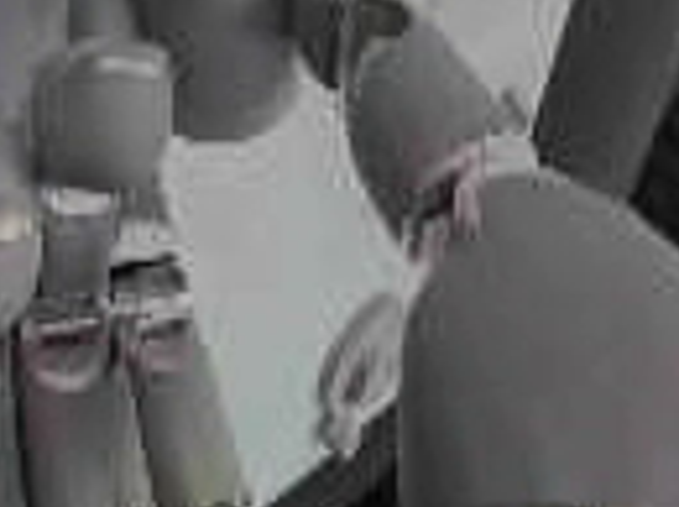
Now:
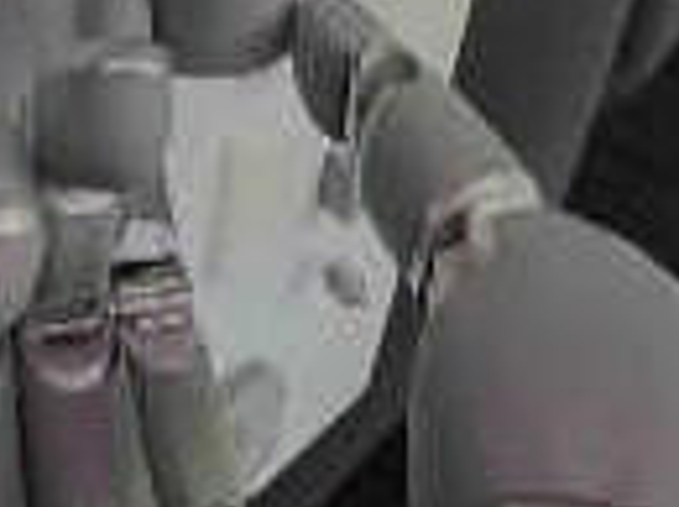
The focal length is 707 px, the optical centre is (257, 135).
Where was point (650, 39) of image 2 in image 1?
out of view
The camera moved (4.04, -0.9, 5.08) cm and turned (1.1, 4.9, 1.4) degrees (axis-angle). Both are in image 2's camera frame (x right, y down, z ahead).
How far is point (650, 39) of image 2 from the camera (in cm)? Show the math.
Match in image 1: out of view, so can't triangulate
Estimated depth ~ 90.9 cm
